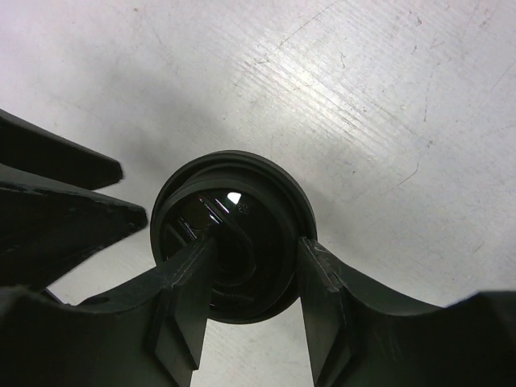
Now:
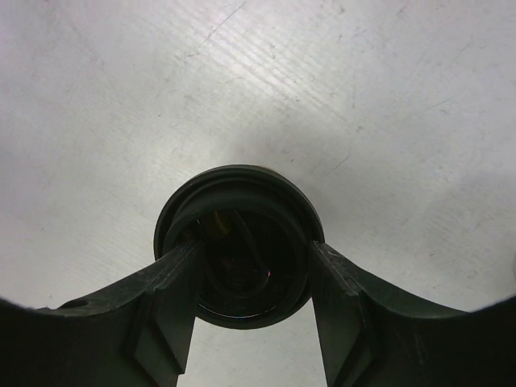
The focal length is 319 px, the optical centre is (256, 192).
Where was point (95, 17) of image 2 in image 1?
[176, 25]
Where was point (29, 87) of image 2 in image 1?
[109, 87]
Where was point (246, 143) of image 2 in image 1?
[307, 151]
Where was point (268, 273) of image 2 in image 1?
moved
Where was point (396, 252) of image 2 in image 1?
[464, 283]
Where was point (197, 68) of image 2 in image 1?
[266, 74]
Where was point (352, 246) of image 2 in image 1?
[413, 270]
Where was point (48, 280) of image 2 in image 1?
[98, 272]
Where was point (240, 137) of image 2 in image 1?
[302, 145]
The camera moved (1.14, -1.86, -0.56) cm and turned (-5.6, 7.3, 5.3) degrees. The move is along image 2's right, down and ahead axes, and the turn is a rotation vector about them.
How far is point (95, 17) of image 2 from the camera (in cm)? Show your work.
Match in image 1: (176, 25)
Lens distortion: small
With the camera's turn undone = (176, 25) rotated by (5.6, -7.3, -5.3) degrees = (106, -15)
Parallax in y = -15 - 17 = -32 px
Pixels from centre = -15 - 192 = -207 px
Depth = (focal length * move down - pixels from centre * move ahead) / parallax = (319 * (-1.86) - (-207) * (-0.56)) / (-32) = (-593.34 - 115.92) / (-32) = -709.26 / (-32) = 22.2 cm
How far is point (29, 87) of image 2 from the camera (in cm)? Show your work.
Match in image 1: (109, 87)
Lens distortion: small
With the camera's turn undone = (109, 87) rotated by (5.6, -7.3, -5.3) degrees = (37, 60)
Parallax in y = 60 - 87 = -27 px
Pixels from centre = 60 - 192 = -132 px
Depth = (focal length * move down - pixels from centre * move ahead) / parallax = (319 * (-1.86) - (-132) * (-0.56)) / (-27) = (-593.34 - 73.92) / (-27) = -667.26 / (-27) = 24.7 cm
